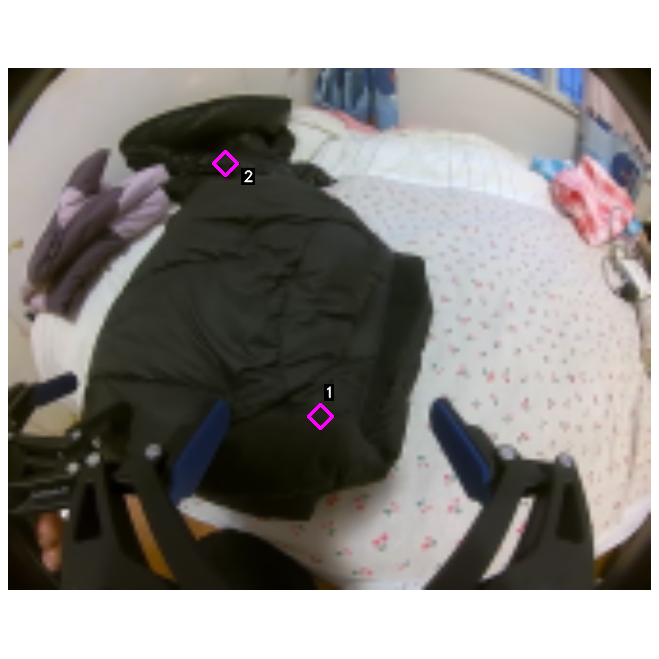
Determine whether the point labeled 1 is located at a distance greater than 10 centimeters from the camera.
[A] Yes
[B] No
[A] Yes
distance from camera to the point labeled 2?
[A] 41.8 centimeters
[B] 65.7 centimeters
[A] 41.8 centimeters
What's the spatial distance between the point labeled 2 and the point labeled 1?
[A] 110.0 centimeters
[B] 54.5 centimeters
[B] 54.5 centimeters
